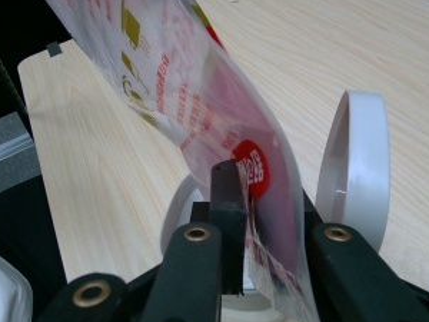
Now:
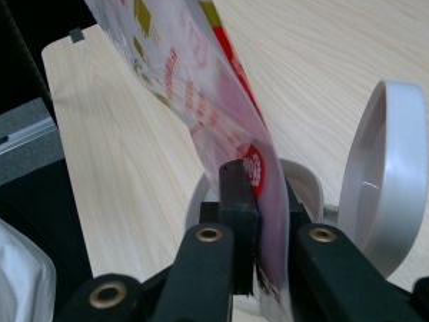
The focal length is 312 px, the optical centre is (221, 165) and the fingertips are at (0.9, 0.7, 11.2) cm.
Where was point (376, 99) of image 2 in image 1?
[343, 109]
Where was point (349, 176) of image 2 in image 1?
[323, 184]
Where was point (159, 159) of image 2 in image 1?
[138, 172]
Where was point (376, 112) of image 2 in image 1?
[344, 121]
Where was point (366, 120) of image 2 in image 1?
[336, 130]
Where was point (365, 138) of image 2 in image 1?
[336, 146]
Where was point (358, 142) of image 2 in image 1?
[329, 151]
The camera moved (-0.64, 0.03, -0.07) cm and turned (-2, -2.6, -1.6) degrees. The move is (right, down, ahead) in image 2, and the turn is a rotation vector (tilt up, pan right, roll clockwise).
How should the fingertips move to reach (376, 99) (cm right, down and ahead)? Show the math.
Same point in image 1: (343, 109)
Lens distortion: small
With the camera's turn undone = (343, 109) rotated by (2, 2.6, 1.6) degrees = (362, 100)
Shift in x = 362 - 376 = -14 px
Pixels from centre = 362 - 221 = 141 px
Depth = (focal length * move right - pixels from centre * move ahead) / shift = (312 * (-0.64) - 141 * (-0.07)) / (-14) = (-199.68 - (-9.87)) / (-14) = -189.81 / (-14) = 13.6 cm
Right of the camera = (x - centre x) * depth / focal length = (376 - 221) * 13.6 / 312 = 6.8 cm
Down from the camera = (y - centre y) * depth / focal length = (99 - 165) * 13.6 / 312 = -2.9 cm
Offset = (right, down, depth) - fingertips = (6.8, -2.9, 13.6) - (0.9, 0.7, 11.2) = (5.9, -3.6, 2.4) cm
Would the fingertips close on that exact spot? no
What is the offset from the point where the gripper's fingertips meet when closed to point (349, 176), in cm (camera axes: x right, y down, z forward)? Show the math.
Same point in image 1: (323, 184)
Lens distortion: small
With the camera's turn undone = (323, 184) rotated by (2, 2.6, 1.6) degrees = (338, 176)
Shift in x = 338 - 349 = -11 px
Pixels from centre = 338 - 221 = 117 px
Depth = (focal length * move right - pixels from centre * move ahead) / shift = (312 * (-0.64) - 117 * (-0.07)) / (-11) = (-199.68 - (-8.19)) / (-11) = -191.49 / (-11) = 17.4 cm
Right of the camera = (x - centre x) * depth / focal length = (349 - 221) * 17.4 / 312 = 7.1 cm
Down from the camera = (y - centre y) * depth / focal length = (176 - 165) * 17.4 / 312 = 0.6 cm
Offset = (right, down, depth) - fingertips = (7.1, 0.6, 17.4) - (0.9, 0.7, 11.2) = (6.2, -0.1, 6.2) cm
Would the fingertips close on that exact spot? no
